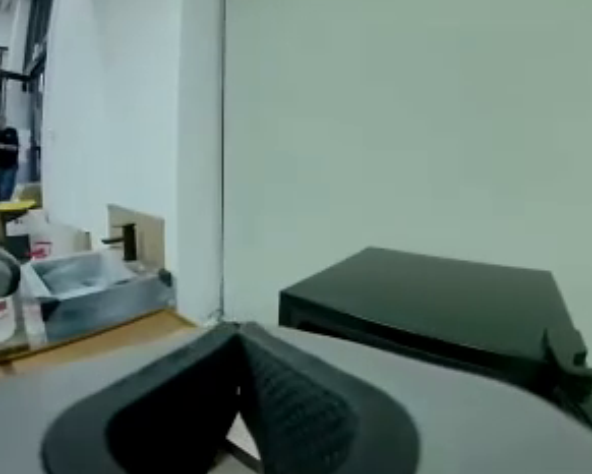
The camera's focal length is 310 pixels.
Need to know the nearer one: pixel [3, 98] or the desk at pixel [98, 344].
The desk at pixel [98, 344], by the look of it.

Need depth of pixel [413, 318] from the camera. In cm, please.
37.8 cm.

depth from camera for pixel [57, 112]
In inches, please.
About 74.5 in.

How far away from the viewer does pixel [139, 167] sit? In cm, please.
I'd say 125.3 cm.

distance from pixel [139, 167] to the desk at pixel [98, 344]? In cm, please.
Straight line: 79.6 cm.

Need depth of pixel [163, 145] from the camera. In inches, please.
About 44.5 in from the camera.

